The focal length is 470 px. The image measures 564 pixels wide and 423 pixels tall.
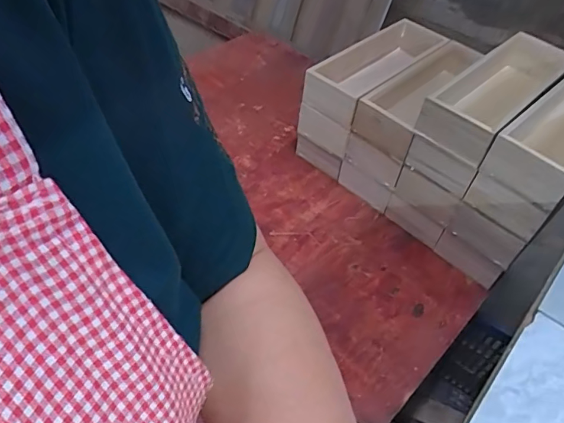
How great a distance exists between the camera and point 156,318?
16.6cm

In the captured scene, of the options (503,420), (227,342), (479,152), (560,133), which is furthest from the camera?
(560,133)

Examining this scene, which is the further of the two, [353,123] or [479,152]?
[353,123]

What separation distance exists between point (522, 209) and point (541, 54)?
32.5 centimetres

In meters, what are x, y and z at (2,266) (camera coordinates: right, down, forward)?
(-0.074, 0.015, 0.126)

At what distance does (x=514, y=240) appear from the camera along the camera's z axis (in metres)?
0.64

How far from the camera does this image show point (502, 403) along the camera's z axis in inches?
14.63

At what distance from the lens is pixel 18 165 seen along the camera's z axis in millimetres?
124

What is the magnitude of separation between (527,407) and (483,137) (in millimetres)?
333

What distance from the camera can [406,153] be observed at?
0.70m

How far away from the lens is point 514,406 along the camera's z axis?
37.1 cm

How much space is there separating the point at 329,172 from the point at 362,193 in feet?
0.25

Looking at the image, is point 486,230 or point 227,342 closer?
point 227,342

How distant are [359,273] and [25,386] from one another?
646 millimetres

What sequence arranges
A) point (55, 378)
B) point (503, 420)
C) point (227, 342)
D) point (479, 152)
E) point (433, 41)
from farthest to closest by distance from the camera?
point (433, 41) > point (479, 152) > point (503, 420) > point (227, 342) > point (55, 378)

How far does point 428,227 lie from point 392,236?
62 mm

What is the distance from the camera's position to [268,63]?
1057mm

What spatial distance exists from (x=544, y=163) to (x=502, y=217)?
0.11 meters

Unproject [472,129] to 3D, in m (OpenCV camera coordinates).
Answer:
(0.237, -0.102, 0.592)

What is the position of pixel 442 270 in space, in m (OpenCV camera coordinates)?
(0.253, 0.093, 0.747)

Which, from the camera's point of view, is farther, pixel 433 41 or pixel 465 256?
pixel 433 41

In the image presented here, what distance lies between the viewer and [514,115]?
62.0cm

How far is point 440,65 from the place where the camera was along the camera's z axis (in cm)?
87.0
